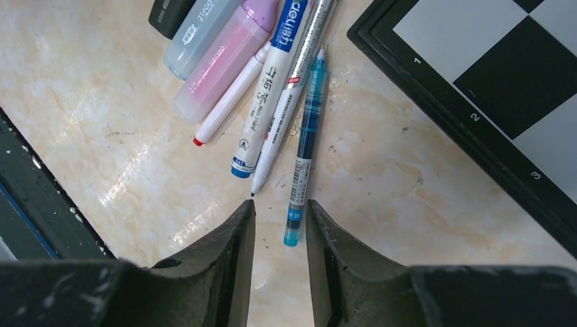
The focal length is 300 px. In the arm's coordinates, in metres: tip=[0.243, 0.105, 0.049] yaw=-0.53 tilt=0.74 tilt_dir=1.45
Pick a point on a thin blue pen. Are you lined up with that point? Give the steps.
Thin blue pen: at (313, 102)
Where the gripper would land if lowered straight down: (299, 189)
Error right in the image ≈ 0.007 m
Error up in the image ≈ 0.052 m
Image right, in the arm's axes = (cos(yaw), sin(yaw)) = (cos(-0.53), sin(-0.53)) = (0.863, -0.506)
Image up, in the arm's axes = (-sin(yaw), cos(yaw)) = (0.506, 0.863)
Move = error right × image right + error up × image up = 0.007 × (0.863, -0.506) + 0.052 × (0.506, 0.863) = (0.032, 0.041) m
New position = tip + move = (0.243, 0.105) + (0.032, 0.041) = (0.275, 0.146) m
Length of the move = √(0.032² + 0.041²) = 0.052 m
Lined up (within 0.02 m)? 0.052 ≥ 0.02, so no
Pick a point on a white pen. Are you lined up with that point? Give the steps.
White pen: at (241, 84)
Where the gripper would land if lowered straight down: (299, 189)
Error right in the image ≈ -0.039 m
Error up in the image ≈ 0.062 m
Image right, in the arm's axes = (cos(yaw), sin(yaw)) = (cos(-0.53), sin(-0.53)) = (0.863, -0.506)
Image up, in the arm's axes = (-sin(yaw), cos(yaw)) = (0.506, 0.863)
Move = error right × image right + error up × image up = -0.039 × (0.863, -0.506) + 0.062 × (0.506, 0.863) = (-0.002, 0.073) m
New position = tip + move = (0.243, 0.105) + (-0.002, 0.073) = (0.241, 0.178) m
Length of the move = √((-0.002)² + 0.073²) = 0.073 m
Lined up (within 0.02 m)? 0.073 ≥ 0.02, so no
